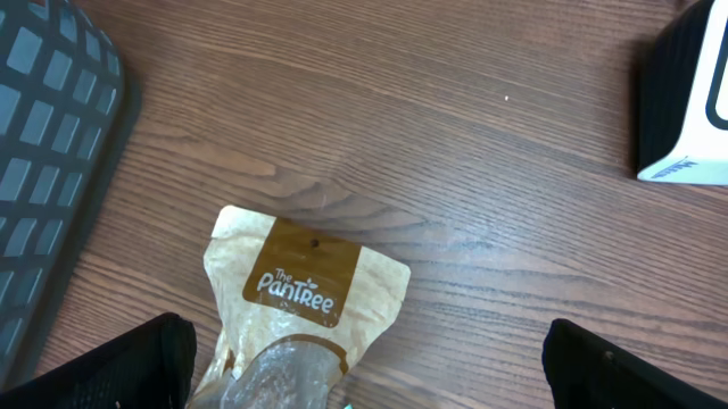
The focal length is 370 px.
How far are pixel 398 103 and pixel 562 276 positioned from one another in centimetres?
19.1

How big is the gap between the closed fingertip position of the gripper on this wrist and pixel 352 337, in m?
0.168

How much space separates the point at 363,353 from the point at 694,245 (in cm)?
27.0

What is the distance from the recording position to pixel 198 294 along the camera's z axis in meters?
0.300

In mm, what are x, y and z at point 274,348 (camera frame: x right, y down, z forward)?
(-60, 94, 243)

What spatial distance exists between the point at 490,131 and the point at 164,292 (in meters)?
0.300

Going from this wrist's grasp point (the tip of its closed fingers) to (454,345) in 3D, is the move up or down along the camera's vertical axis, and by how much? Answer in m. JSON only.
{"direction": "down", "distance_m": 0.075}

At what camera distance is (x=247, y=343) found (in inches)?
9.59

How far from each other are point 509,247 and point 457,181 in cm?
6.6

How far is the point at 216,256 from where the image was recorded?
26.8 cm

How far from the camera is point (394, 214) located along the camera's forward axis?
30.0 centimetres

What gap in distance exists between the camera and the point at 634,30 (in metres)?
0.309

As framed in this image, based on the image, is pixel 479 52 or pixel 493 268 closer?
pixel 493 268

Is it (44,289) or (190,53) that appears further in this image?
(190,53)

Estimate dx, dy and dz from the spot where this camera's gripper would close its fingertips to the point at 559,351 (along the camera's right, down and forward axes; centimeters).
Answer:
(4.8, 0.2, -0.6)

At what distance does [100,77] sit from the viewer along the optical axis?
255 millimetres

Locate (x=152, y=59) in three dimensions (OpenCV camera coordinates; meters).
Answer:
(-0.190, -0.131, 0.328)

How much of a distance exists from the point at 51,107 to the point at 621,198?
0.407m

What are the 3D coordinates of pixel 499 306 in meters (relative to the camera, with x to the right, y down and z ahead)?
(0.105, 0.079, 0.287)

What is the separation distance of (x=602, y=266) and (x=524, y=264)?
6.0cm

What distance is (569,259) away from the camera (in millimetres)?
289

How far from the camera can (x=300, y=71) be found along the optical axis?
1.048ft

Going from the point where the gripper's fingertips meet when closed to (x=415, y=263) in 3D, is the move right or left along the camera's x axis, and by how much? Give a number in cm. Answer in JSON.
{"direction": "right", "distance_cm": 4.1}

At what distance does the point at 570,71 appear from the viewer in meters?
0.308
